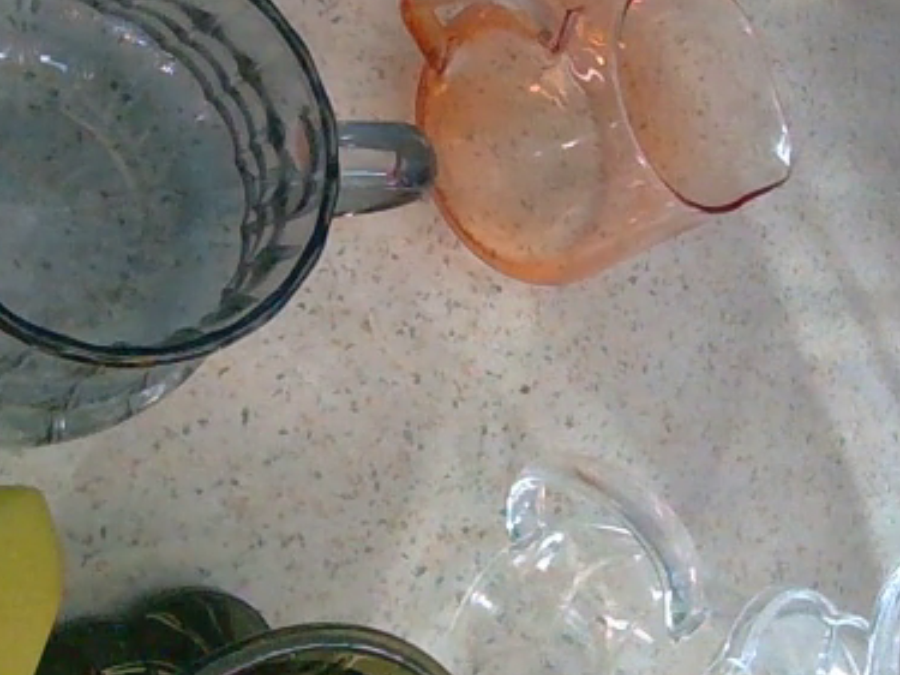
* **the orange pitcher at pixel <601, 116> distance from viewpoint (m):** 0.261
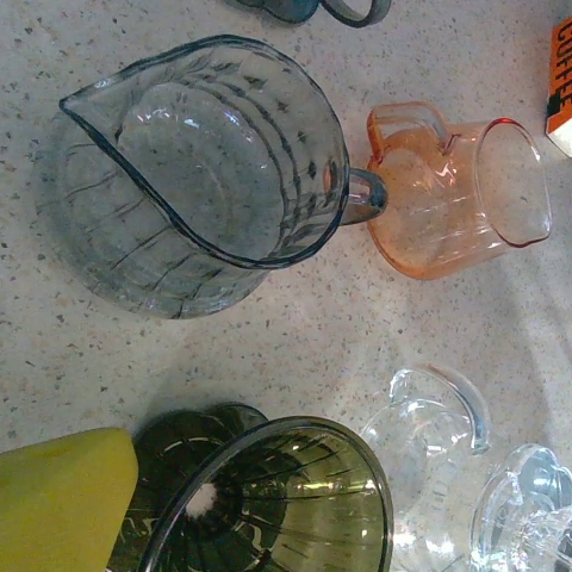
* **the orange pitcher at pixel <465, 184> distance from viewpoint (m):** 0.251
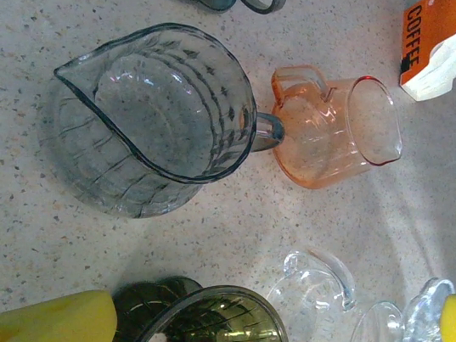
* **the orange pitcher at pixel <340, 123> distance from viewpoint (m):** 0.257
